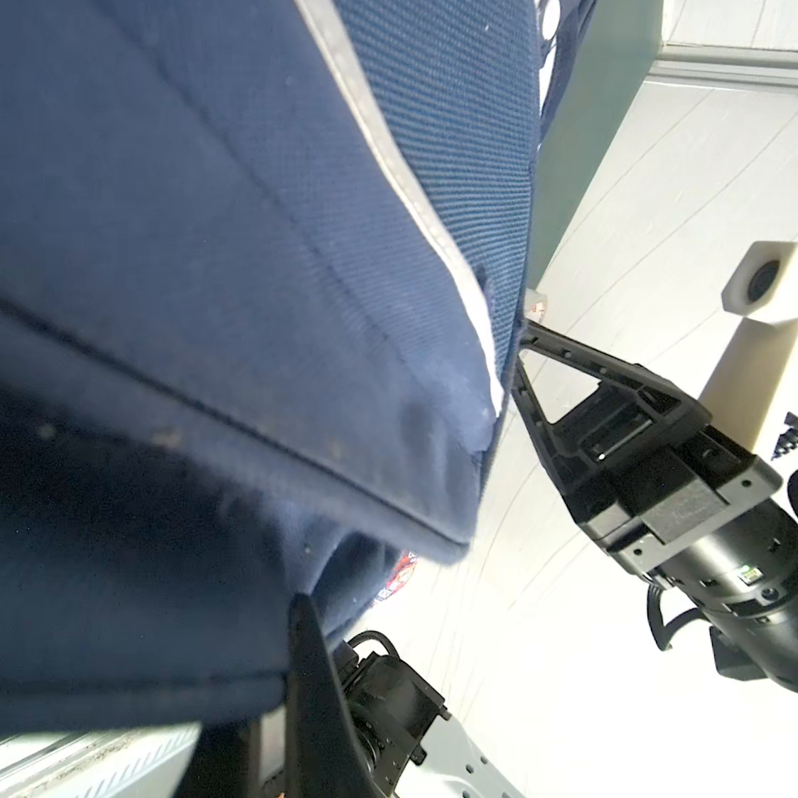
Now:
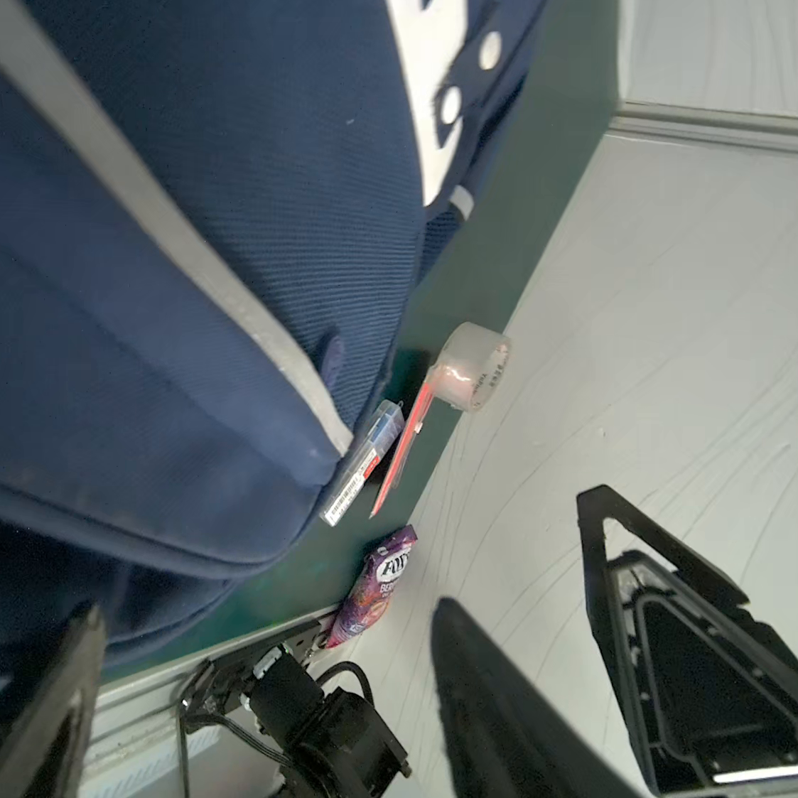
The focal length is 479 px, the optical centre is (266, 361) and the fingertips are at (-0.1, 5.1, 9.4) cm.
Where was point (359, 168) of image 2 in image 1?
[491, 86]
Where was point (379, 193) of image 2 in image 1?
[504, 116]
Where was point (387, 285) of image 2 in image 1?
[513, 221]
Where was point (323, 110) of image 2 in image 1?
[465, 14]
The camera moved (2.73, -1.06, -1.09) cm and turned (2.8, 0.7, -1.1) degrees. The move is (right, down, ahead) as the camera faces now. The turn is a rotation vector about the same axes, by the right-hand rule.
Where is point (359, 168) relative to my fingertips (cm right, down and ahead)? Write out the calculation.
In image 1: (491, 86)
Lens distortion: small
Corrected for the turn = (491, 86) rotated by (-2.8, -0.7, 1.1) degrees = (483, 122)
Disparity in x = 483 - 359 = 124 px
Pixels from centre = 483 - 266 = 217 px
Depth = (focal length * move right - pixels from centre * move ahead) / disparity = (479 * 2.73 - 217 * (-1.09)) / 124 = (1307.67 - (-236.53)) / 124 = 1544.2 / 124 = 12.5 cm
Right of the camera ~ 2.5 cm
Down from the camera ~ -4.7 cm
Offset = (right, down, depth) - fingertips = (2.5, -4.7, 12.5) - (-0.1, 5.1, 9.4) = (2.6, -9.8, 3.1) cm
Would closing now pinch that exact spot? no
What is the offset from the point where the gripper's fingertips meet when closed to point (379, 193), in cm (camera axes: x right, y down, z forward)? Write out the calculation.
In image 1: (504, 116)
Lens distortion: small
Corrected for the turn = (504, 116) rotated by (-2.8, -0.7, 1.1) degrees = (496, 151)
Disparity in x = 496 - 379 = 117 px
Pixels from centre = 496 - 266 = 230 px
Depth = (focal length * move right - pixels from centre * move ahead) / disparity = (479 * 2.73 - 230 * (-1.09)) / 117 = (1307.67 - (-250.7)) / 117 = 1558.37 / 117 = 13.3 cm
Right of the camera ~ 3.1 cm
Down from the camera ~ -4.4 cm
Offset = (right, down, depth) - fingertips = (3.1, -4.4, 13.3) - (-0.1, 5.1, 9.4) = (3.2, -9.5, 3.9) cm
Would closing now pinch that exact spot? no
